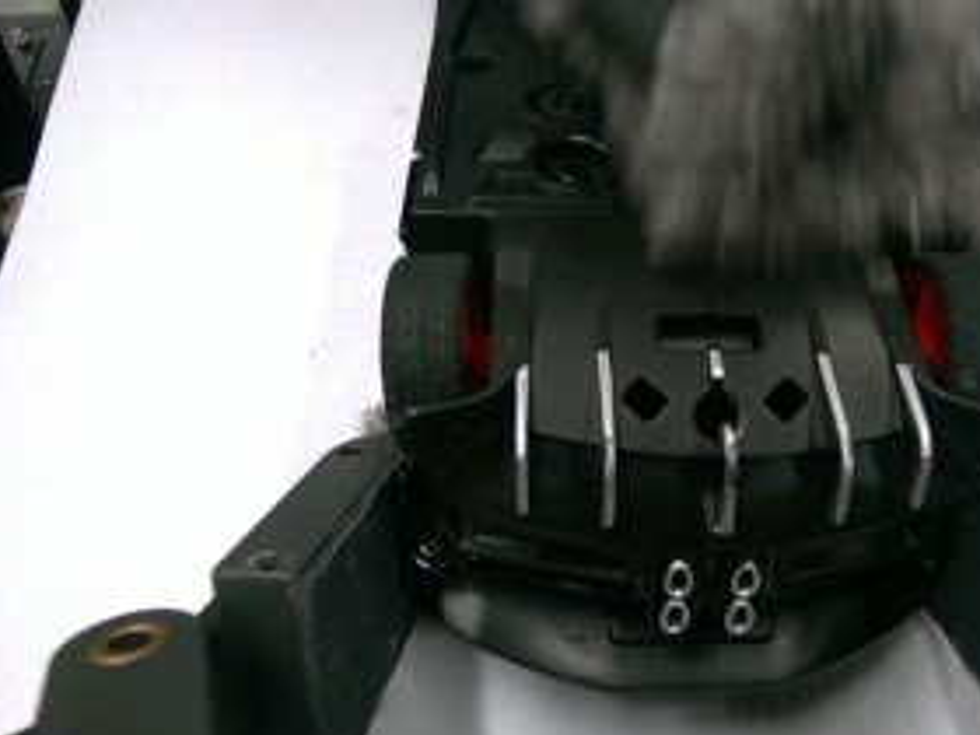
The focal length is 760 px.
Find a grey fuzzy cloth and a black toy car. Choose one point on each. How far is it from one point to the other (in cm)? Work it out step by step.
Grey fuzzy cloth: at (922, 117), depth ≈ 8.5 cm
Black toy car: at (698, 439), depth ≈ 7.0 cm
Gap in the image plane ≈ 4.5 cm
Depth gap = 8.5 − 7.0 = 1.5 cm
Total distance = √(gap in the image plane² + depth gap²) = √(4.5² + 1.5²) = 4.7 cm
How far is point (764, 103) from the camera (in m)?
0.073
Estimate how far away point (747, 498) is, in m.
0.071
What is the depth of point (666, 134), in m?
0.078
